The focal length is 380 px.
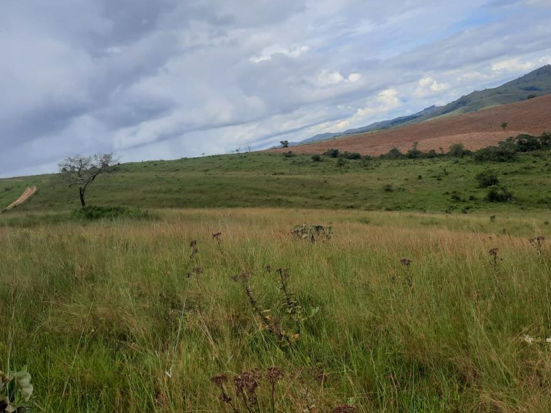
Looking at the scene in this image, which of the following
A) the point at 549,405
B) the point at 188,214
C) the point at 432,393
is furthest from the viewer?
the point at 188,214

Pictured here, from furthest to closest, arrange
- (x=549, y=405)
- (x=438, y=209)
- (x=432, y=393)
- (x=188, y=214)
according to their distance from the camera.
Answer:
(x=438, y=209), (x=188, y=214), (x=432, y=393), (x=549, y=405)

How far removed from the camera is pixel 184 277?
16.9 feet

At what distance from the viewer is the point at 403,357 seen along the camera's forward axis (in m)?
2.89

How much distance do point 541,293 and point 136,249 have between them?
625cm

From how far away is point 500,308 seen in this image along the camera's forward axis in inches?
137

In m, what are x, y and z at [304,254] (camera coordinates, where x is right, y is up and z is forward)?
(0.50, -0.78, 6.29)

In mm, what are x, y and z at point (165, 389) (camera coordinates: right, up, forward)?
(-676, -1134, 2476)

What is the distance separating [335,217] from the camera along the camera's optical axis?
27.2m

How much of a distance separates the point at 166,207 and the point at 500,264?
38589mm

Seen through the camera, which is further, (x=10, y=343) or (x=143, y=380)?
(x=10, y=343)

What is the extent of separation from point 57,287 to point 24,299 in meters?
0.44

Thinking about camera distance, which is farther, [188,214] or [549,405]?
[188,214]

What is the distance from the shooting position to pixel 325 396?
91.9 inches

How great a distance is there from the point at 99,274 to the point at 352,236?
543cm

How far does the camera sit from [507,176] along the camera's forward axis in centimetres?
4536

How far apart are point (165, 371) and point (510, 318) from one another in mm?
2892

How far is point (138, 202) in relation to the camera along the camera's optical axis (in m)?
43.8

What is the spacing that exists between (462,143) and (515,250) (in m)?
78.0

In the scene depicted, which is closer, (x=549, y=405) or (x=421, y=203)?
(x=549, y=405)

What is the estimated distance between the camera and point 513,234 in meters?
20.6

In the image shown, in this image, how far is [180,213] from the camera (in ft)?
90.1

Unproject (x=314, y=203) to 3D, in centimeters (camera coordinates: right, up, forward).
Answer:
(436, 32, 4093)
